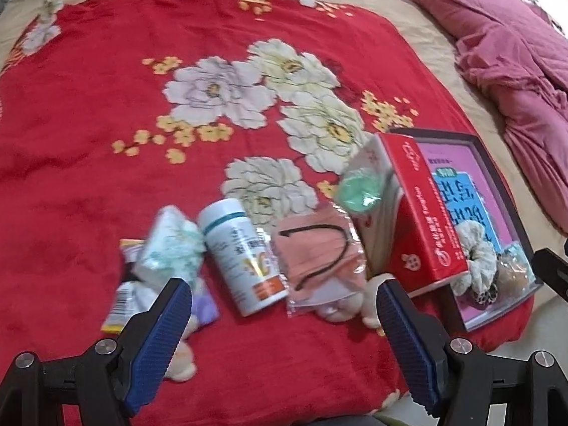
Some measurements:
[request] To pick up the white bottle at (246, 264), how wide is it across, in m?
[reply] 0.049 metres
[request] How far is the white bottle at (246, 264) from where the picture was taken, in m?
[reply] 0.269 metres
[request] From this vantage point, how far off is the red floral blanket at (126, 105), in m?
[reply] 0.364 metres
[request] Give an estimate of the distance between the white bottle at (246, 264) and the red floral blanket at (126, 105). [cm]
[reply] 27.5 centimetres
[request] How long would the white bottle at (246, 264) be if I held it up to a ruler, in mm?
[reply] 107 millimetres
